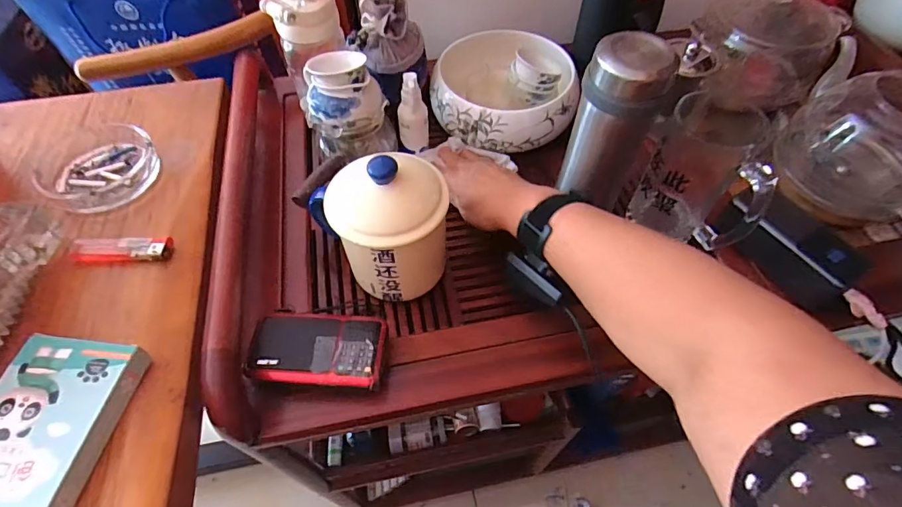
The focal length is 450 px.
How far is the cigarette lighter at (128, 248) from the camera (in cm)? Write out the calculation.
Edges: (70, 251), (173, 248)
True span ≈ 9.2 cm
Span in the image = sqrt((173 - 70)^2 + (251 - 248)^2) = 103 px
Depth = focal length * true span / span in the image = 450 * 9.2 / 103 = 40.2 cm
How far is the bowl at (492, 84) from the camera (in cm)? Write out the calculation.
Edges: (429, 90), (579, 90)
True span ≈ 19.0 cm
Span in the image = 579 - 429 = 150 px
Depth = focal length * true span / span in the image = 450 * 19.0 / 150 = 57.0 cm
